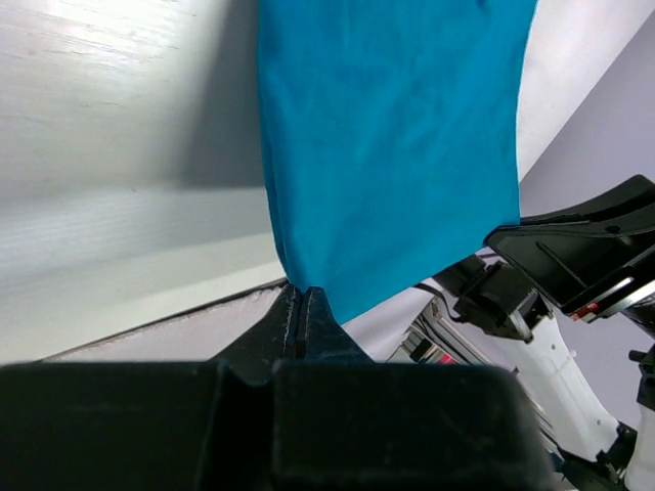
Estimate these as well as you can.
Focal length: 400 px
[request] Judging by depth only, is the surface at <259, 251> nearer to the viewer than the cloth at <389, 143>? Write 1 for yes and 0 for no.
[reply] 0
